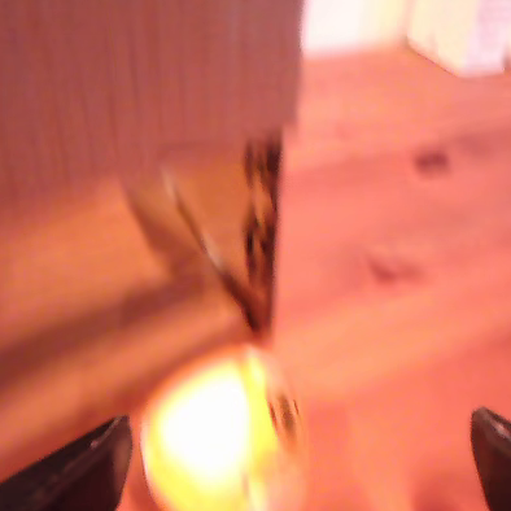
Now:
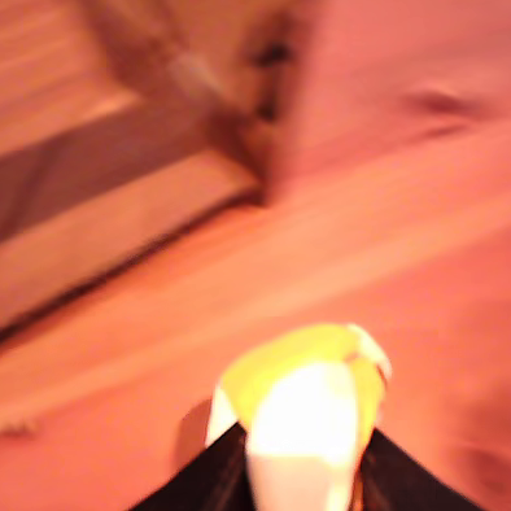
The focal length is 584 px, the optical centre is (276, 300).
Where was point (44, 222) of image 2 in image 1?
[114, 352]
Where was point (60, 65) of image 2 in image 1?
[123, 256]
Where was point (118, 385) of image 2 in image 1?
hidden
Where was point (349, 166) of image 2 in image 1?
[321, 311]
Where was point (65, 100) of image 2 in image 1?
[127, 277]
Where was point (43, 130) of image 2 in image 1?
[112, 296]
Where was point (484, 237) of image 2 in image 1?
[419, 354]
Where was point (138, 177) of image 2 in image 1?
[176, 322]
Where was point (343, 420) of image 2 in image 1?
moved
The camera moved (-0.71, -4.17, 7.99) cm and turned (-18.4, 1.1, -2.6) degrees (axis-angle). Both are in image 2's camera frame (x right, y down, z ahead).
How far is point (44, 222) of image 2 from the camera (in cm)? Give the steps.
In image 1: (114, 352)
Lens distortion: small
With the camera's turn undone = (114, 352) rotated by (18.4, -1.1, 2.6) degrees = (100, 154)
Disparity in y = 154 - 222 = -68 px
Pixels from centre = 154 - 300 = -146 px
Depth = (focal length * move down - pixels from centre * move ahead) / disparity = (584 * (-4.17) - (-146) * 7.99) / (-68) = (-2435.28 - (-1166.54)) / (-68) = -1268.74 / (-68) = 18.7 cm
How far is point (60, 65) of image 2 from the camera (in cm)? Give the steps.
In image 1: (123, 256)
Lens distortion: small
With the camera's turn undone = (123, 256) rotated by (18.4, -1.1, 2.6) degrees = (104, 47)
Disparity in x = 104 - 60 = 44 px
Pixels from centre = 104 - 276 = -172 px
Depth = (focal length * move right - pixels from centre * move ahead) / disparity = (584 * (-0.71) - (-172) * 7.99) / 44 = (-414.64 - (-1374.28)) / 44 = 959.64 / 44 = 21.8 cm
